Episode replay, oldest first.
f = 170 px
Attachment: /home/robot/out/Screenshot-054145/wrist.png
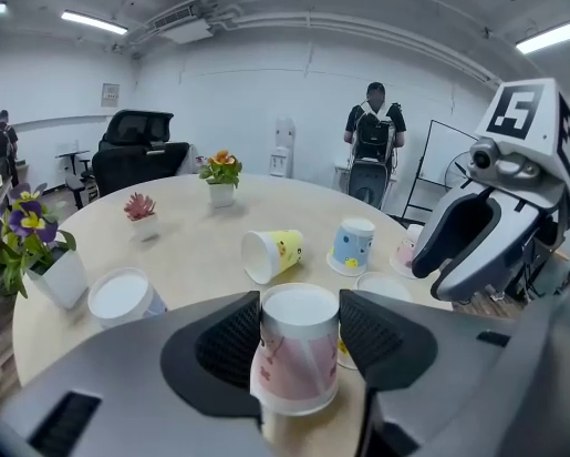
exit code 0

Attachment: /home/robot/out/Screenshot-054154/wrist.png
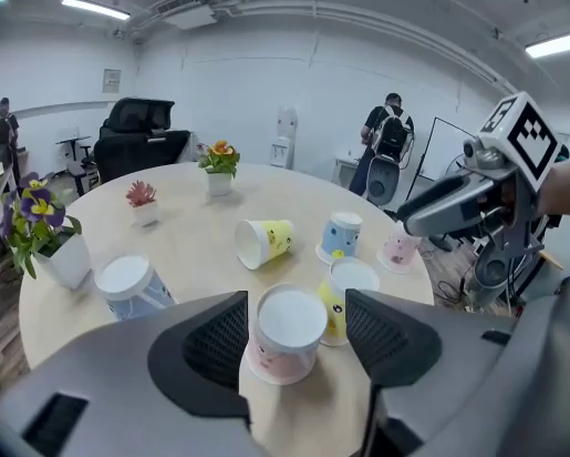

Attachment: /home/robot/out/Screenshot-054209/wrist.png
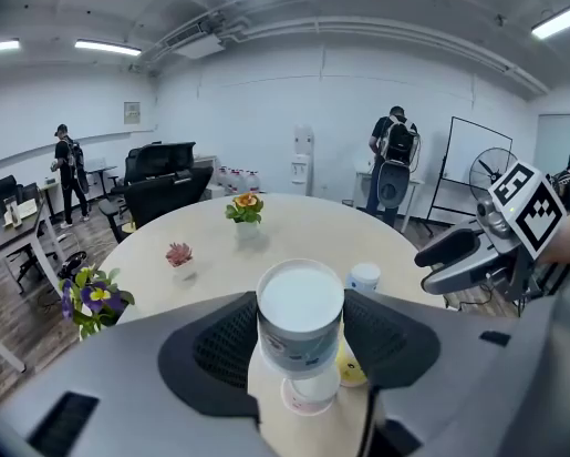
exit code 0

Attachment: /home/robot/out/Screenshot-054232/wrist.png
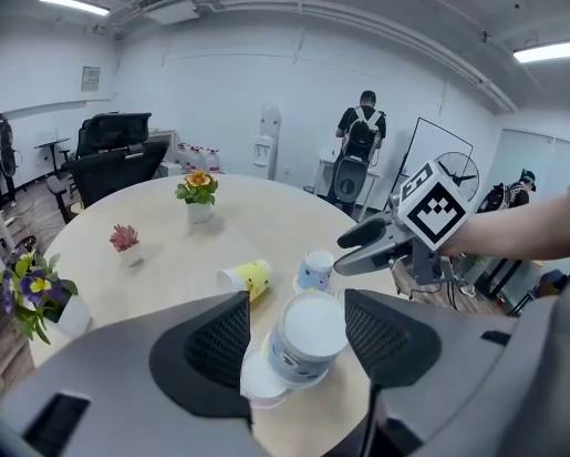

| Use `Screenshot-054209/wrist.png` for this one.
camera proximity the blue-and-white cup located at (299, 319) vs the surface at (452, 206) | the blue-and-white cup located at (299, 319) |
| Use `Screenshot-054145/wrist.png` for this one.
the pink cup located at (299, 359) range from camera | 8.9 centimeters |
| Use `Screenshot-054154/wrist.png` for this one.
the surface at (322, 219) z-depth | 42.9 centimeters |
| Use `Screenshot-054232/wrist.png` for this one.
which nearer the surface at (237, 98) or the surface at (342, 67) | the surface at (342, 67) |
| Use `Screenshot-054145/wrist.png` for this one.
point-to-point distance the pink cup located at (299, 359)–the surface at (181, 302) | 17.1 centimeters |
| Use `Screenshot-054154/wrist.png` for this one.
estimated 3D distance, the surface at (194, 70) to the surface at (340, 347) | 413.1 centimeters |
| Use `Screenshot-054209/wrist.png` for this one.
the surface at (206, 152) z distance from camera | 315.2 centimeters |
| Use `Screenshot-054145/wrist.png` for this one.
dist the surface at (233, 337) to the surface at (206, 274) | 19.4 centimeters |
